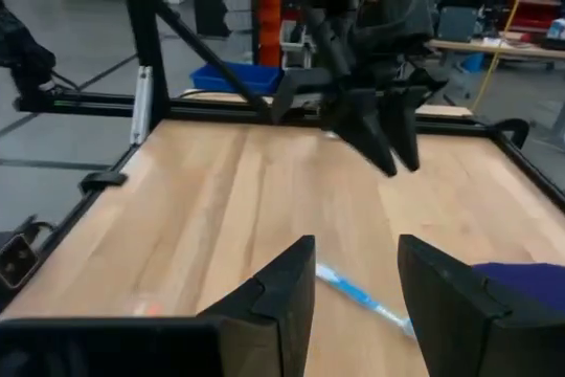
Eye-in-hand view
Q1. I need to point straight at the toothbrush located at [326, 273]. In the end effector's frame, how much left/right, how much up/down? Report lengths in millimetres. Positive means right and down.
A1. -6, 180

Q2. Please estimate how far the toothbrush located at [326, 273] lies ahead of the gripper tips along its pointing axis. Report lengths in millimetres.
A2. 246

